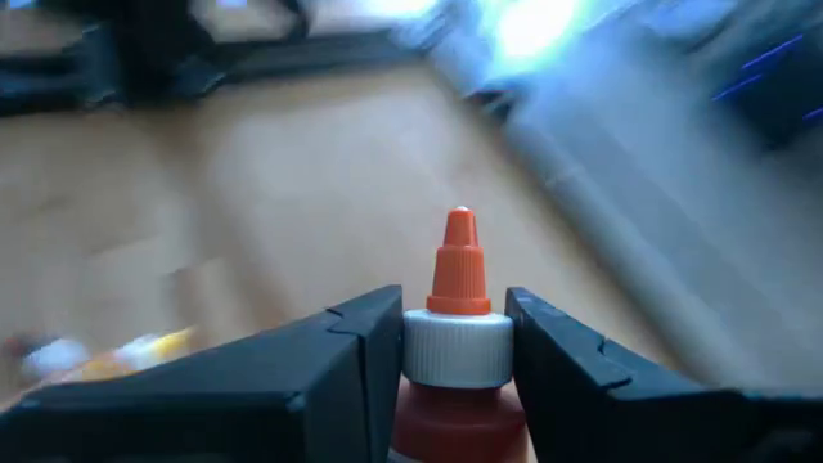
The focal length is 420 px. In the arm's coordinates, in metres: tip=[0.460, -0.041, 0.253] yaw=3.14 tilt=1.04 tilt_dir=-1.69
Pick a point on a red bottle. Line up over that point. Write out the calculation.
Red bottle: pixel (457, 337)
Where the gripper would land: (460, 303)
Gap right in the picture ≈ -0.006 m
Gap up in the picture ≈ -0.016 m
Picture right, in the arm's axes = (cos(yaw), sin(yaw)) = (cos(3.14), sin(3.14)) = (-1.000, 0.002)
Picture up, in the arm's axes = (-sin(yaw), cos(yaw)) = (-0.002, -1.000)
Move = gap right × picture right + gap up × picture up = -0.006 × (-1.000, 0.002) + (-0.016) × (-0.002, -1.000) = (0.006, 0.016) m
New position = tip + move = (0.460, -0.041) + (0.006, 0.016) = (0.466, -0.025) m
Distance to move = √(0.006² + 0.016²) = 0.017 m
Lined up to begin with (within 0.02 m)? 0.017 < 0.02, so yes
